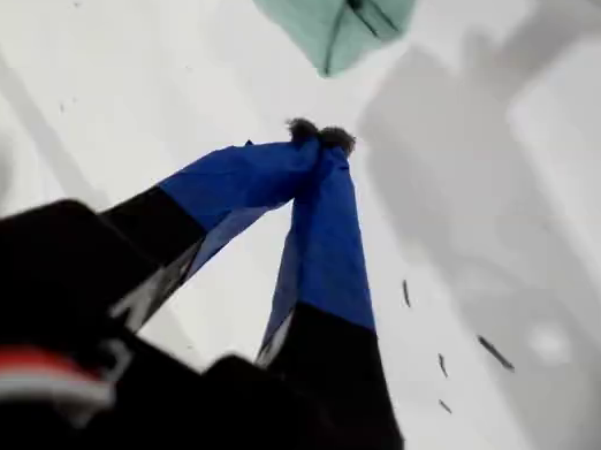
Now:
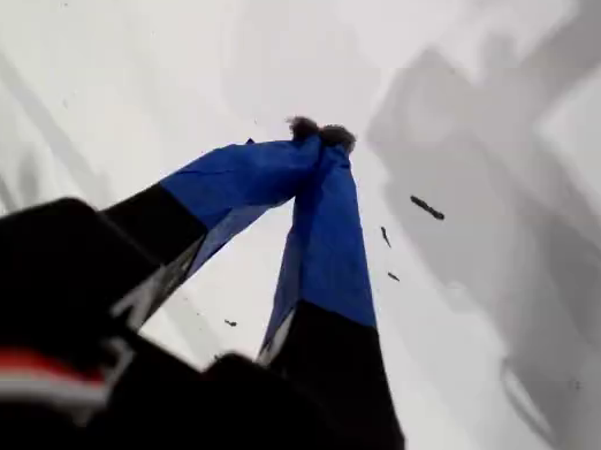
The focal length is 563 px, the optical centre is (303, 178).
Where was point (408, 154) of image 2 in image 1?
[493, 312]
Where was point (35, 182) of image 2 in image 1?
[7, 171]
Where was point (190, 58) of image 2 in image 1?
[248, 128]
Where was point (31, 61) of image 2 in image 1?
[25, 49]
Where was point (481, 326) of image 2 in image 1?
out of view
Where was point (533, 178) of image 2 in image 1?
out of view
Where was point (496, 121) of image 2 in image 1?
[596, 319]
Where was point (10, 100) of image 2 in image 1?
out of view
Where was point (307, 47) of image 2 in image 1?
[397, 174]
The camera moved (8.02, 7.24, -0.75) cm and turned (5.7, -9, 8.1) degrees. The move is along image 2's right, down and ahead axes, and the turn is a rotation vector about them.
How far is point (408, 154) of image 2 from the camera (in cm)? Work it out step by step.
In image 1: (493, 312)
Lens distortion: small
Without the rotation = (493, 312) rotated by (-5.7, 9, -8.1) degrees = (629, 347)
Shift in x = 629 - 408 = 221 px
Pixels from centre = 629 - 303 = 326 px
Depth = (focal length * move right - pixels from centre * move ahead) / shift = (563 * 8.02 - 326 * (-0.75)) / 221 = (4515.26 - (-244.5)) / 221 = 4759.76 / 221 = 21.5 cm
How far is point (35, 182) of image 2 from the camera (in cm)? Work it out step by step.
In image 1: (7, 171)
Lens distortion: small
Without the rotation = (7, 171) rotated by (-5.7, 9, -8.1) degrees = (116, 259)
Shift in x = 116 - 35 = 81 px
Pixels from centre = 116 - 303 = -187 px
Depth = (focal length * move right - pixels from centre * move ahead) / shift = (563 * 8.02 - (-187) * (-0.75)) / 81 = (4515.26 - 140.25) / 81 = 4375.01 / 81 = 54.0 cm
